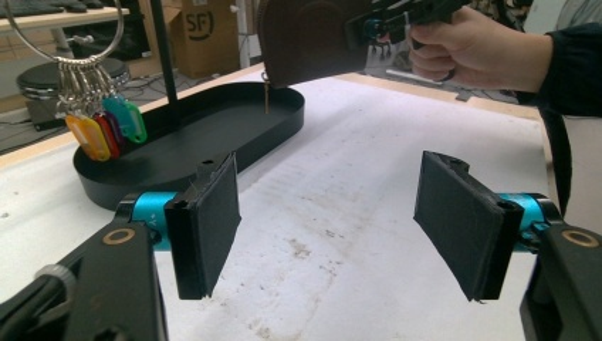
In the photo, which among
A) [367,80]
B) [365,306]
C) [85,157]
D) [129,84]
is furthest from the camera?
[129,84]

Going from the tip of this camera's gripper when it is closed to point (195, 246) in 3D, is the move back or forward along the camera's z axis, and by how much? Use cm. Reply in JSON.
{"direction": "back", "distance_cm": 3.8}

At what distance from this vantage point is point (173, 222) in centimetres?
7.4

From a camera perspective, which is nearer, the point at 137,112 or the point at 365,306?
the point at 365,306

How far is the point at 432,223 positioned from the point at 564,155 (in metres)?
0.385

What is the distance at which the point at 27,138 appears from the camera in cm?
159.9

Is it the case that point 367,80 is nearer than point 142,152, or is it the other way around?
point 142,152

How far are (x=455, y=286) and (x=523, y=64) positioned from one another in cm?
25.4

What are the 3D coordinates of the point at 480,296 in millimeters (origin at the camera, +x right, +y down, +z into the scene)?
(45, 31, 76)

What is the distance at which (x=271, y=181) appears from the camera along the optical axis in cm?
31.4

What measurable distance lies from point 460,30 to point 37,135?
2.051 metres

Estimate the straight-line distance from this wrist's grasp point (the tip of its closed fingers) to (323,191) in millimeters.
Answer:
191

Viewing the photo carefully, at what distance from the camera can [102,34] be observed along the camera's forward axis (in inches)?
76.10

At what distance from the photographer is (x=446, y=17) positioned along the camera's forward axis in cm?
29.6

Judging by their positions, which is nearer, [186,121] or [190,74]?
[186,121]

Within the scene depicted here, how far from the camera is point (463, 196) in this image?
82 millimetres

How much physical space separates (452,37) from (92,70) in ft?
1.135

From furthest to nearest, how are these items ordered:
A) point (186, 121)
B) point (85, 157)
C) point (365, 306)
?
point (186, 121)
point (85, 157)
point (365, 306)

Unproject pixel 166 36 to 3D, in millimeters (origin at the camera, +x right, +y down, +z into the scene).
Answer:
(-152, -152, 348)

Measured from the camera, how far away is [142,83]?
7.726 ft

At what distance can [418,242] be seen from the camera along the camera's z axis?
249 mm

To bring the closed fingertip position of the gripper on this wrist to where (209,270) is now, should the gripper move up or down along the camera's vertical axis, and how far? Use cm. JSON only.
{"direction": "down", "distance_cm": 2.0}

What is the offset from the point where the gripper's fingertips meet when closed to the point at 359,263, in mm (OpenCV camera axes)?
(34, 64, 116)

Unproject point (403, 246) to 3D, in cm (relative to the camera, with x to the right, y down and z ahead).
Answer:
(8.3, 6.2, 24.5)

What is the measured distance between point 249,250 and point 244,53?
2172 millimetres

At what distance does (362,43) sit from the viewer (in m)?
0.286

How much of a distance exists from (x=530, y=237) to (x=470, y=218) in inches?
0.55
